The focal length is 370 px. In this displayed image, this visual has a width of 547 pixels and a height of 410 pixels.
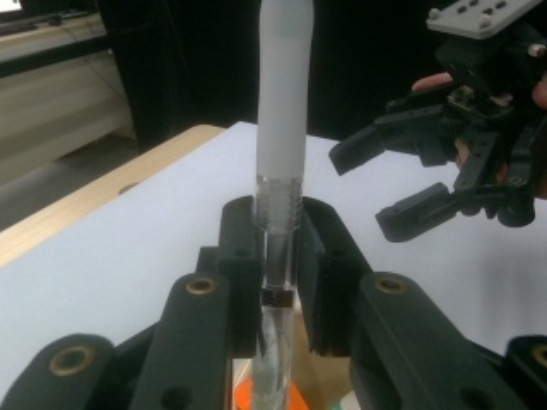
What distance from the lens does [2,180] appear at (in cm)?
132.6

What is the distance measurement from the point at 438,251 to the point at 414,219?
8.21 inches

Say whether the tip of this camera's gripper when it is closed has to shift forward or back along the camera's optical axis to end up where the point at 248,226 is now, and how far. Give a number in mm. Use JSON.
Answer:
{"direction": "back", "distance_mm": 26}

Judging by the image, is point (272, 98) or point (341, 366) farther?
point (341, 366)

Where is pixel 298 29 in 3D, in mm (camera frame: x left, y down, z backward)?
(-5, -38, -80)

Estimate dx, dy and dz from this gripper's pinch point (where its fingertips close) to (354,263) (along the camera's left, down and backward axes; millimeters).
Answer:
(-17, 6, 36)

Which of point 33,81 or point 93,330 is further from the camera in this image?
point 33,81

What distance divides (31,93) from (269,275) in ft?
5.307

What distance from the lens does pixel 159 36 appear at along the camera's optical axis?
1.345 meters

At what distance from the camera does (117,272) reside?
367 millimetres

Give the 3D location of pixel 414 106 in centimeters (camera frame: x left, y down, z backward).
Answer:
(-10.2, -7.2, -28.1)

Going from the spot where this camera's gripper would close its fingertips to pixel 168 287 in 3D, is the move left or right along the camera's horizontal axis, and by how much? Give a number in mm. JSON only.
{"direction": "left", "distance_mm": 102}

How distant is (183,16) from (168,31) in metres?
0.104

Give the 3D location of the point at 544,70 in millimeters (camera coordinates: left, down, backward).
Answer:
(-141, -71, -207)

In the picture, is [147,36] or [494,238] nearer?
[494,238]

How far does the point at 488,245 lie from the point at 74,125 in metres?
1.607

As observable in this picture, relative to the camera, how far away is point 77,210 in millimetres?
494

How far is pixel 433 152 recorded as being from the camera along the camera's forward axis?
28.5 centimetres

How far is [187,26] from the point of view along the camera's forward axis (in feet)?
4.093

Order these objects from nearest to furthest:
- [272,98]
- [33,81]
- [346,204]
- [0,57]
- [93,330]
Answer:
[272,98], [93,330], [346,204], [0,57], [33,81]

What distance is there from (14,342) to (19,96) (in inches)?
53.26

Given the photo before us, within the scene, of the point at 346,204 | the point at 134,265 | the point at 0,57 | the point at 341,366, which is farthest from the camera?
the point at 0,57

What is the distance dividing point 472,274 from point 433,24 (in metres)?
0.241

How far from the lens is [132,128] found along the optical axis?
5.879 feet

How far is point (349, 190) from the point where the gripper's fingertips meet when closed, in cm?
38.8

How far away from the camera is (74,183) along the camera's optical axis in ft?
5.570

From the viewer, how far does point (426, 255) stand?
0.387 metres
